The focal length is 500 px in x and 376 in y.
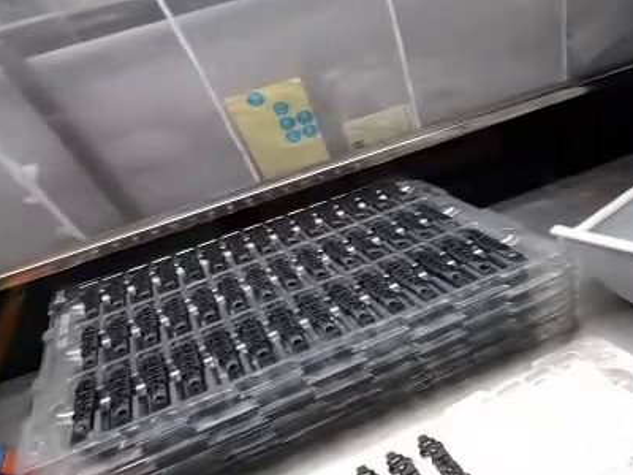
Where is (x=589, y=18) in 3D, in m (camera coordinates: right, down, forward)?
(0.330, -0.351, 0.600)

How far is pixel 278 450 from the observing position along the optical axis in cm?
45.8

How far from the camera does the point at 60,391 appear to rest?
0.44 m

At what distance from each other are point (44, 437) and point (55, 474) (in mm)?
37

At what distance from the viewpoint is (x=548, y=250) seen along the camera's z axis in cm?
43.1

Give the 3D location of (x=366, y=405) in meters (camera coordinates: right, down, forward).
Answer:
(0.048, 0.211, 0.469)

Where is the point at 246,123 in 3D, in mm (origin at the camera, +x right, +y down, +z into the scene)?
(-76, -167, 554)

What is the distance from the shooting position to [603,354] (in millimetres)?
434

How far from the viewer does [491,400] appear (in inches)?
16.83

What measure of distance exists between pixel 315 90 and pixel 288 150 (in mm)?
93

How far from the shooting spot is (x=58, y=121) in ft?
1.65

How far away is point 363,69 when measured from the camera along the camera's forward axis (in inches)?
21.41

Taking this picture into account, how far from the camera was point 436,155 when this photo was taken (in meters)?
1.59

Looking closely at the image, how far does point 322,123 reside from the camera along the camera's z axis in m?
0.58
